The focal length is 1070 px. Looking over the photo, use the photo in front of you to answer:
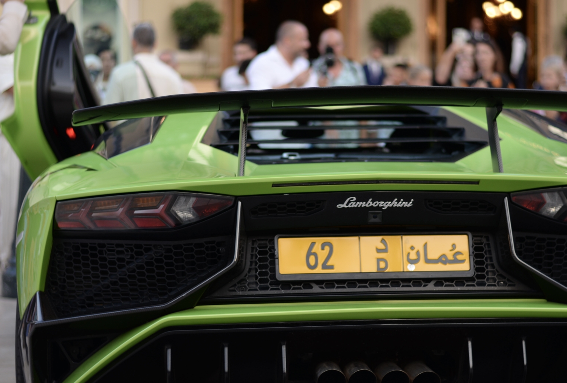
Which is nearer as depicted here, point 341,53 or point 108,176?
point 108,176

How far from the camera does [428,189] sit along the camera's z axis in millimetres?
3106

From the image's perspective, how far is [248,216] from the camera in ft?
10.1

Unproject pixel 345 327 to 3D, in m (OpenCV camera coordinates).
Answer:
(0.17, 0.38, 2.98)

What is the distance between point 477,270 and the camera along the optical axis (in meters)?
3.16

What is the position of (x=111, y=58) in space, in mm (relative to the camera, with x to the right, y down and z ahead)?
(-1065, -826, 6637)

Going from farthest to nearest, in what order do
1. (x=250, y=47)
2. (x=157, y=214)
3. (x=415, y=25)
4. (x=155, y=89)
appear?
(x=415, y=25) → (x=250, y=47) → (x=155, y=89) → (x=157, y=214)

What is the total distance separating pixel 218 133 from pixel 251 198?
77cm

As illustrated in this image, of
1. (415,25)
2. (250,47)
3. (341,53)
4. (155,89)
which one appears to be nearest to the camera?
(155,89)

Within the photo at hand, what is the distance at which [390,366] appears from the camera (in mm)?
3083

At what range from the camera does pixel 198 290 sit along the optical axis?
9.99 ft

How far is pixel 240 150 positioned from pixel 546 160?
1.01 meters

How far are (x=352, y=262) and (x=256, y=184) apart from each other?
0.36 metres

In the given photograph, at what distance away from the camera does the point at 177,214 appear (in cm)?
309

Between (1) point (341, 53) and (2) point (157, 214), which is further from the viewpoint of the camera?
(1) point (341, 53)

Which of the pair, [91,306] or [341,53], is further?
[341,53]

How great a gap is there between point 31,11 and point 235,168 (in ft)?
6.48

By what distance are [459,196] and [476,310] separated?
34 centimetres

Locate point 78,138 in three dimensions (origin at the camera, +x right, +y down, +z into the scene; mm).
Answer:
(-891, -231, 4656)

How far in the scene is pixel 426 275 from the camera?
312cm

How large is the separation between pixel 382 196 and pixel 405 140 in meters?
0.47

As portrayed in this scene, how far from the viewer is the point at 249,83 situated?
7.79 m

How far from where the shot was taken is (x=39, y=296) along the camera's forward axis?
10.4 feet
